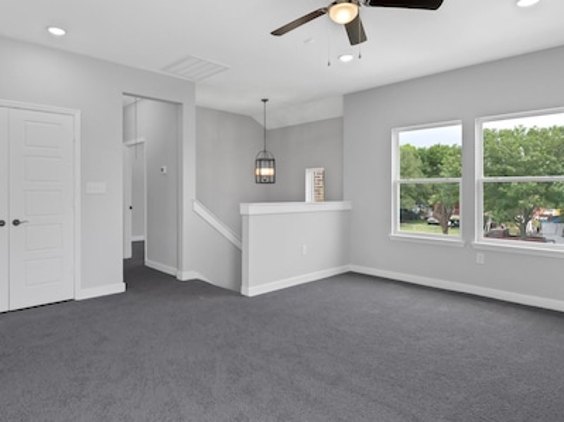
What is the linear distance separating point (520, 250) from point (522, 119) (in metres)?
1.48

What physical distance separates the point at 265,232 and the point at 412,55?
8.69ft

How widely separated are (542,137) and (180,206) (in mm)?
4381

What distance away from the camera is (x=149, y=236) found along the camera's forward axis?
6225mm

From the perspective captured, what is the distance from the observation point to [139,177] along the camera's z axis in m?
7.77

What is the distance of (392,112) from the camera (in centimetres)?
560

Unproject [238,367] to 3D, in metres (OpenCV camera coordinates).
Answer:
(-0.32, 1.10, 2.76)

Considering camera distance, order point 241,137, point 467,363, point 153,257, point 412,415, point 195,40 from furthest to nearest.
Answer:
1. point 241,137
2. point 153,257
3. point 195,40
4. point 467,363
5. point 412,415

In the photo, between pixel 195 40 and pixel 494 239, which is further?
pixel 494 239

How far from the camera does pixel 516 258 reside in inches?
183

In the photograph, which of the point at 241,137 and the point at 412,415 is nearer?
the point at 412,415

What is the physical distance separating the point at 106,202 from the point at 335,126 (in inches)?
174

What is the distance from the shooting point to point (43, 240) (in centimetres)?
392

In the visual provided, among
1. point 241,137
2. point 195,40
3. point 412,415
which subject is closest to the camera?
point 412,415

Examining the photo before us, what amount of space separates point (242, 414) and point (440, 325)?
2.35 metres

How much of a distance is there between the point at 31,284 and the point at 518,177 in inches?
215

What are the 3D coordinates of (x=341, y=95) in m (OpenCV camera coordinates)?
(0.93, -1.88, 6.27)

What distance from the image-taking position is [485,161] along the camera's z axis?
4889 millimetres

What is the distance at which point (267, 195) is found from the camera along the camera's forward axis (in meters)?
8.43

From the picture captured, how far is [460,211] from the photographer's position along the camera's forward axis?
509cm

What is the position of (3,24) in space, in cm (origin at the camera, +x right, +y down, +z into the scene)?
(-259, -173, 330)

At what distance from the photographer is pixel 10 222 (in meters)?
3.68

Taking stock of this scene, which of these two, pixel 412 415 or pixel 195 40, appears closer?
pixel 412 415
